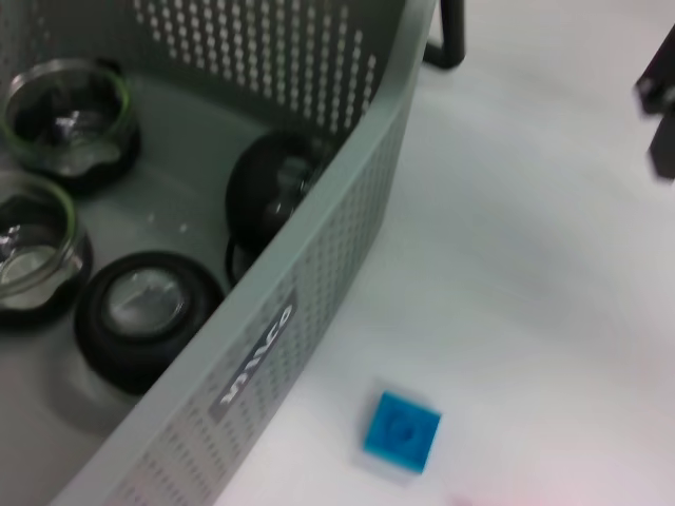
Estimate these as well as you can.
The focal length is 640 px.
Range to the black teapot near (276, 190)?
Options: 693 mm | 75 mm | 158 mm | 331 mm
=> 331 mm
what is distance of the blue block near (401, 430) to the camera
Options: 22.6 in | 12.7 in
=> 12.7 in
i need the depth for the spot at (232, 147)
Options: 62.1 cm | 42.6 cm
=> 42.6 cm
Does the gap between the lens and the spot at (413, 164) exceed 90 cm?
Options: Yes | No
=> No
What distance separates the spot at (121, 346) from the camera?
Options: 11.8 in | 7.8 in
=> 11.8 in
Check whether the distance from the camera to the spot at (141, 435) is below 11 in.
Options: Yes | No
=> Yes
